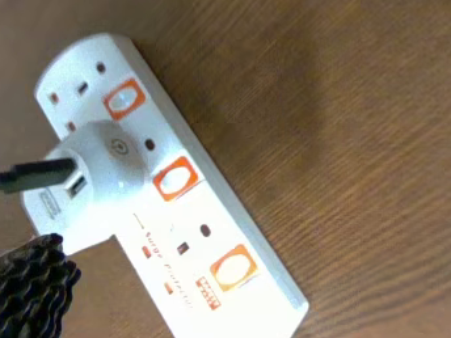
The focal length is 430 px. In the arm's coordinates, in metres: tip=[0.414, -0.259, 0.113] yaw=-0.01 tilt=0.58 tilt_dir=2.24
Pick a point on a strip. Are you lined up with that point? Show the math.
Strip: pixel (185, 214)
Spot straight below the gripper: (369, 180)
Offset right in the image ~ -0.090 m
Offset up in the image ~ -0.020 m
Image right, in the arm's axes = (cos(yaw), sin(yaw)) = (cos(-0.01), sin(-0.01)) = (1.000, -0.010)
Image up, in the arm's axes = (-sin(yaw), cos(yaw)) = (0.010, 1.000)
Move = offset right * image right + offset up * image up = -0.090 * (1.000, -0.010) + (-0.020) * (0.010, 1.000) = (-0.090, -0.019) m
New position = tip + move = (0.414, -0.259) + (-0.090, -0.019) = (0.324, -0.278) m
Distance to move = sqrt((-0.090)**2 + (-0.019)**2) = 0.092 m
Lined up (within 0.02 m)? 0.092 >= 0.02, so no
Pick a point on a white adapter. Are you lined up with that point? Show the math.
White adapter: pixel (106, 167)
Spot straight below the gripper: (369, 180)
Offset right in the image ~ -0.113 m
Offset up in the image ~ 0.007 m
Image right, in the arm's axes = (cos(yaw), sin(yaw)) = (cos(-0.01), sin(-0.01)) = (1.000, -0.010)
Image up, in the arm's axes = (-sin(yaw), cos(yaw)) = (0.010, 1.000)
Move = offset right * image right + offset up * image up = -0.113 * (1.000, -0.010) + 0.007 * (0.010, 1.000) = (-0.113, 0.008) m
New position = tip + move = (0.414, -0.259) + (-0.113, 0.008) = (0.301, -0.251) m
Distance to move = sqrt((-0.113)**2 + 0.008**2) = 0.113 m
Lined up (within 0.02 m)? 0.113 >= 0.02, so no
